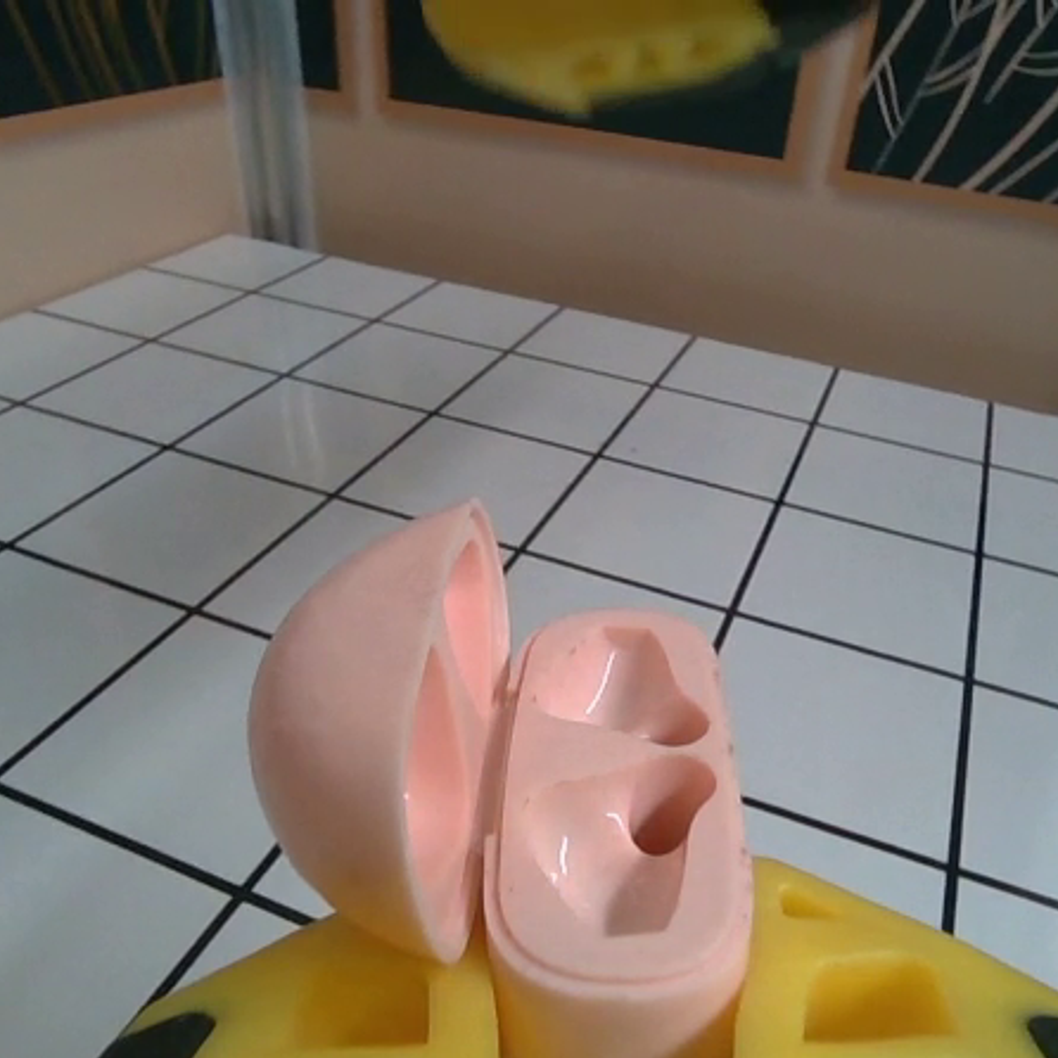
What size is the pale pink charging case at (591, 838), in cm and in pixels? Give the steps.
Actual span ~ 4.4 cm
Opposite edges: (320, 583), (742, 980)
Apparent span = sqrt((742 - 320)**2 + (980 - 583)**2) = 579 px
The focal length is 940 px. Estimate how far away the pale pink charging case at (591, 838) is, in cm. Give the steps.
Depth = focal length * actual span / apparent span = 940 * 4.4 / 579 = 7.1 cm
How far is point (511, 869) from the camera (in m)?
0.071
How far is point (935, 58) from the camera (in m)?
0.577
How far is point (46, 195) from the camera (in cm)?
59.9
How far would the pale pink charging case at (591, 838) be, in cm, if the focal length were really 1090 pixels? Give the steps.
Depth = focal length * actual span / apparent span = 1090 * 4.4 / 579 = 8.3 cm
